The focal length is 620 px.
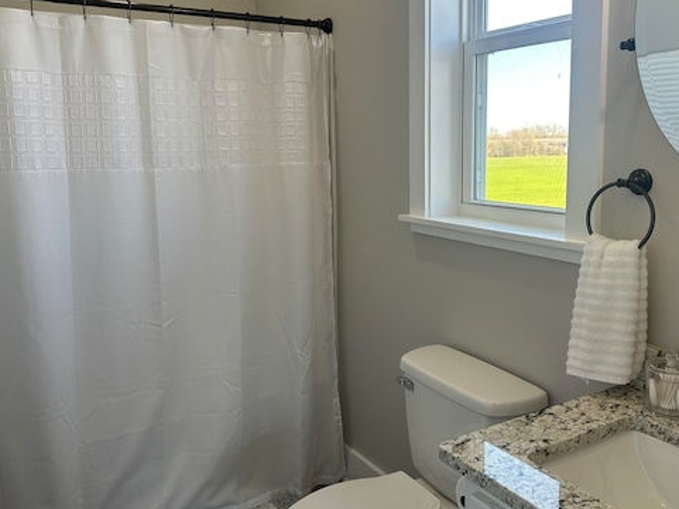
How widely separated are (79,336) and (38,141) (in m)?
0.64

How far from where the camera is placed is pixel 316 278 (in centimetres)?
243

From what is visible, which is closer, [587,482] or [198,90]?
[587,482]

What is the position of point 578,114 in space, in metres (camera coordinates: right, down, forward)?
(0.54, -0.32, 1.38)

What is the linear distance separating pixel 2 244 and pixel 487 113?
1521 millimetres

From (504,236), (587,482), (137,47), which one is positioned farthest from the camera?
(137,47)

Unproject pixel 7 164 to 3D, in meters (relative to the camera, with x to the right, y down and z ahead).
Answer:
(-0.99, -0.27, 1.90)

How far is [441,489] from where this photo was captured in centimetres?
176

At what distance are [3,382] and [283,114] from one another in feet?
4.18

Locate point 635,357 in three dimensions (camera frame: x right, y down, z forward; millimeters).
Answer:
(618, 215, 1282)

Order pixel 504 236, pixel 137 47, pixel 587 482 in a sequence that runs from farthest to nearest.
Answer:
pixel 137 47 > pixel 504 236 > pixel 587 482

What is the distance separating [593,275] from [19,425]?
180 cm

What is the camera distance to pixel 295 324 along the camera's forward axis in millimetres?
2398

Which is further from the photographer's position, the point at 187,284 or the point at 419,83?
the point at 187,284

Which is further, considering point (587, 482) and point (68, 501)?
point (68, 501)

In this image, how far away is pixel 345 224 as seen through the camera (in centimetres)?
242

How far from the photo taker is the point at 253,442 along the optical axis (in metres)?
2.41

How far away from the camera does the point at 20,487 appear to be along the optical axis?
6.78 feet

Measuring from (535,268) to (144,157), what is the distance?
1.30m

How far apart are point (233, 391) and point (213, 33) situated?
4.17 ft

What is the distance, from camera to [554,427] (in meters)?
1.19

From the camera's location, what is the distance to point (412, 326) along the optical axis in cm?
209

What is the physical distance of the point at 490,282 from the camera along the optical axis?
1723 millimetres
